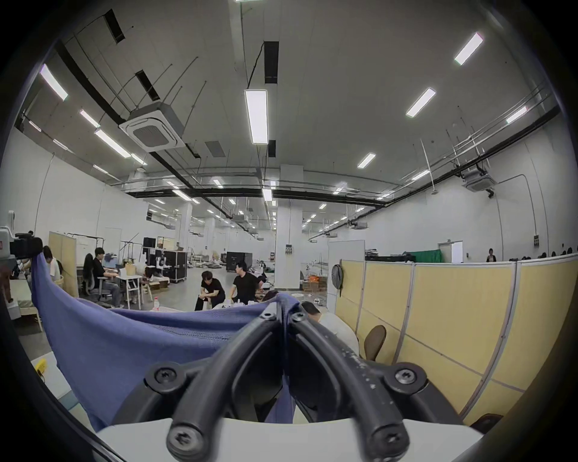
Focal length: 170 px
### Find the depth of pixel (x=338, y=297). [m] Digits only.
3.037

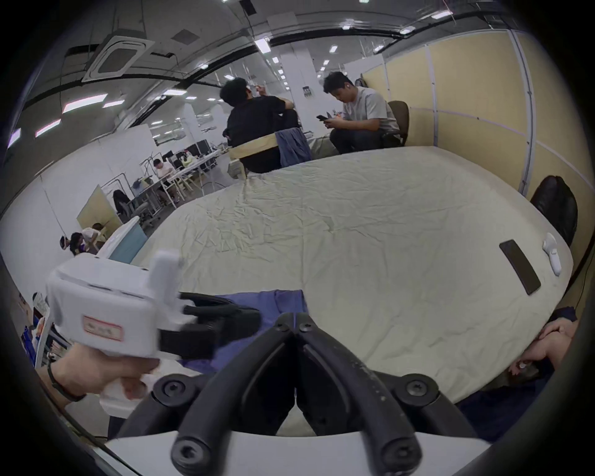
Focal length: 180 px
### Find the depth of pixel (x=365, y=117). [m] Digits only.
1.126

